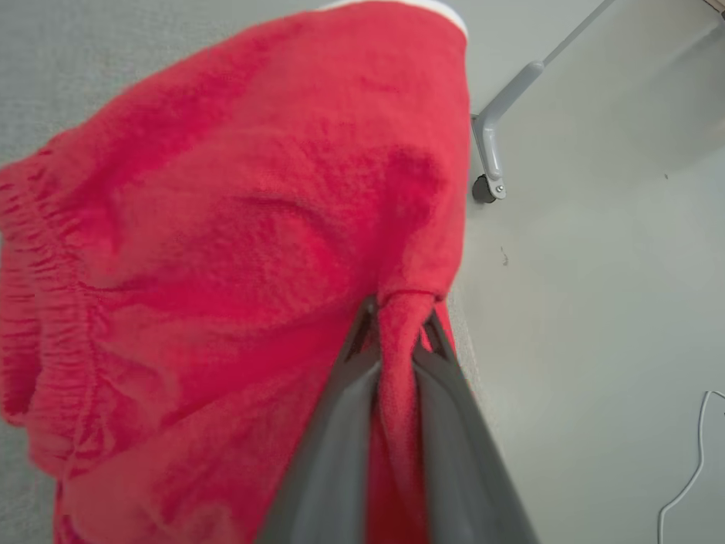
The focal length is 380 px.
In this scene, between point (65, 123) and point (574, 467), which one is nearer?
point (65, 123)

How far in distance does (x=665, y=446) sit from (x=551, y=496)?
0.799 ft

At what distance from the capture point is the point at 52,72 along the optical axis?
8.21 inches

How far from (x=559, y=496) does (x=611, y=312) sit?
32.6cm

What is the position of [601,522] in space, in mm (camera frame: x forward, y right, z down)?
(484, 319, 336)

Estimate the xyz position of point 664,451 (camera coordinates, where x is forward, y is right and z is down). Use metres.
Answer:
(0.560, 0.471, 0.280)

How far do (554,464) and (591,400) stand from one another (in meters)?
0.119

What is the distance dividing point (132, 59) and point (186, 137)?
0.146 m

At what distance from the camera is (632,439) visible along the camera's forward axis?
541 mm

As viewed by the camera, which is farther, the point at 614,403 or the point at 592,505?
the point at 614,403

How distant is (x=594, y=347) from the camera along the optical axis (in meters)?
0.602

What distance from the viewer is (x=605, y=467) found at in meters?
0.512

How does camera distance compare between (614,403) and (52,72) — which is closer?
(52,72)

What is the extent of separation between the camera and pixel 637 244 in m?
0.729

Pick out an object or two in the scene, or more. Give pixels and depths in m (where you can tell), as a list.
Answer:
- wheeled metal leg [493,163]
- red garment [234,250]
- pale floor [619,305]: 0.647 m

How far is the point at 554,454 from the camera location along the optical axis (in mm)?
494

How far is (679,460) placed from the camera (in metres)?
0.563

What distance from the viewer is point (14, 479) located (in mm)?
150
